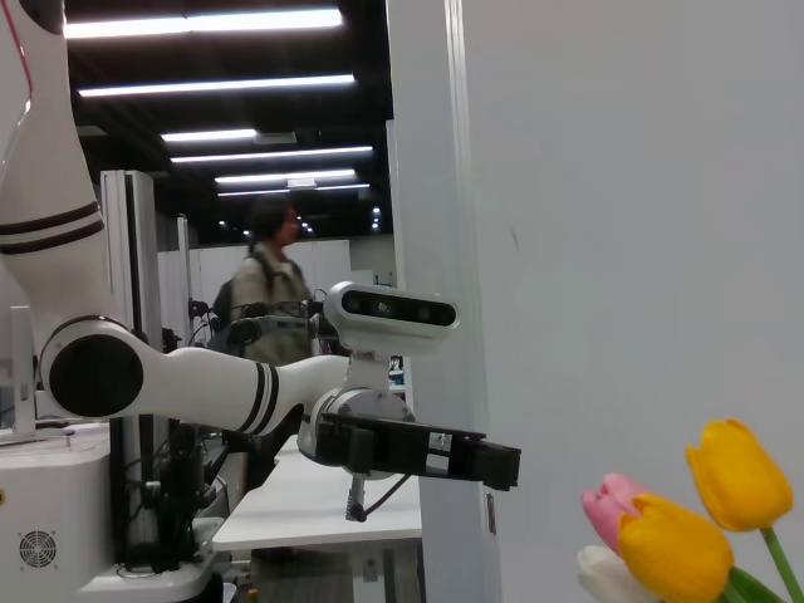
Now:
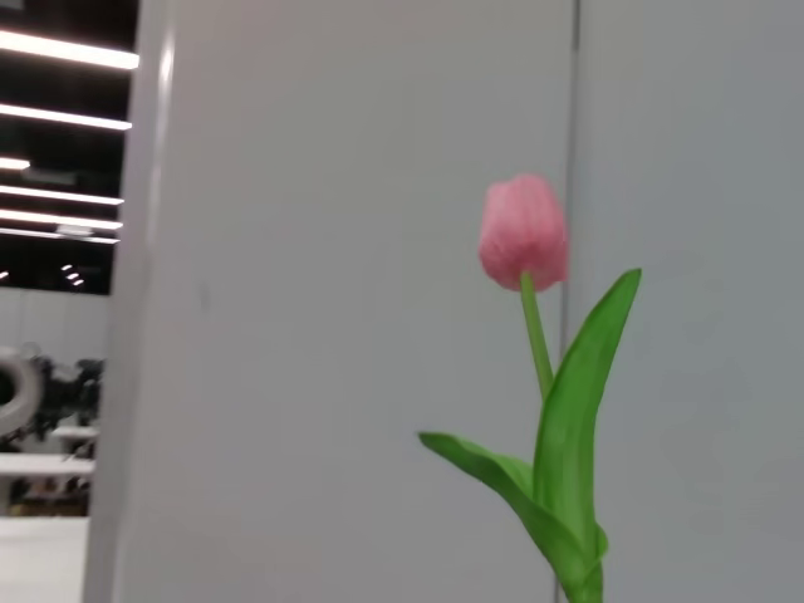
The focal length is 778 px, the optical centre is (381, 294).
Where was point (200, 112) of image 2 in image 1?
[486, 100]
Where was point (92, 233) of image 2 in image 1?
[316, 183]
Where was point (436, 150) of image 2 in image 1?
[682, 93]
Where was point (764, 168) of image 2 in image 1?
out of view
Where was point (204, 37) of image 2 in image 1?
[482, 40]
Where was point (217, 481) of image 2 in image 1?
[537, 376]
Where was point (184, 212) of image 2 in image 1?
[484, 180]
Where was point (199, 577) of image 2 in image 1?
[533, 445]
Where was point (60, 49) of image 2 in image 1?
[268, 19]
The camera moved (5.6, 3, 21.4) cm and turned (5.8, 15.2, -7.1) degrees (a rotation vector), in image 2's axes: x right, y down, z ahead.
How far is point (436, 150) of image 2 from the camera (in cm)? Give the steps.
Match in image 1: (682, 93)
Lens distortion: small
With the camera's turn undone = (682, 93) rotated by (-5.8, -15.2, 7.1) degrees = (475, 209)
Parallax in y = 209 - 150 = 59 px
Pixels from centre = 209 - 294 = -85 px
Depth = (focal length × move down - pixels from centre × move ahead) / parallax = (778 × 3 - (-85) × 21.4) / 59 = (2334 - (-1819)) / 59 = 4153 / 59 = 70.4 cm
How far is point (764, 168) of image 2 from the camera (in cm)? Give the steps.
Match in image 1: out of view, so can't triangulate
Depth by eye ≈ 55.3 cm
